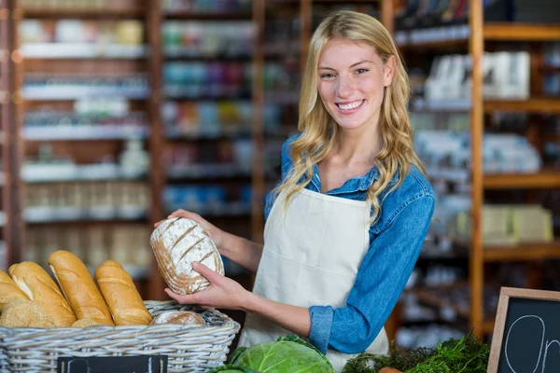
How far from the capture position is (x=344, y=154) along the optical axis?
2.17 m

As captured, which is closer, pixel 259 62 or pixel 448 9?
pixel 448 9

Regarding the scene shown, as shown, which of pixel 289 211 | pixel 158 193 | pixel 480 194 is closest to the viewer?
pixel 289 211

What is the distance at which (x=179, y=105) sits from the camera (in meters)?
6.90

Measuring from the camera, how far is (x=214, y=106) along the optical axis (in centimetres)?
686

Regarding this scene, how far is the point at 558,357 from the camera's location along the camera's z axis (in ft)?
5.00

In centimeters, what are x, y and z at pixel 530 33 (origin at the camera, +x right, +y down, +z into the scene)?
(126, -77, 398)

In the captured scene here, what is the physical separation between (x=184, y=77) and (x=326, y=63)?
4839 millimetres

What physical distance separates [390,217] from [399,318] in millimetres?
3164

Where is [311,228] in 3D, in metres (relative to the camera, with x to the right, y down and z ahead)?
(0.08, 0.11, 2.04)

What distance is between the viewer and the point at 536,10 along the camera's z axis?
3.99 metres

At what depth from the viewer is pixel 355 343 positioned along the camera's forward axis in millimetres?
1870

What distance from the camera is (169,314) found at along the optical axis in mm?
1680

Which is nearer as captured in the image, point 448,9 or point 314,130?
point 314,130

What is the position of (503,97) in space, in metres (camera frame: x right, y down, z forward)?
(1.13, -0.45, 4.00)

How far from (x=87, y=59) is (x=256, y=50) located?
1482 mm

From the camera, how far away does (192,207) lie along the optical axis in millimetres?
6797

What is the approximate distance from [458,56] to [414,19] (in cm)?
38

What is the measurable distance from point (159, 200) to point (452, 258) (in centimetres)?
281

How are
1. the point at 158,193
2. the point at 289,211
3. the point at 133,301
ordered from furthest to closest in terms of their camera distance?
the point at 158,193, the point at 289,211, the point at 133,301

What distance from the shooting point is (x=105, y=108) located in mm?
6617

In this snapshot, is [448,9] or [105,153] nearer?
[448,9]

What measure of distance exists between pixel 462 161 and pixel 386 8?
4.01ft
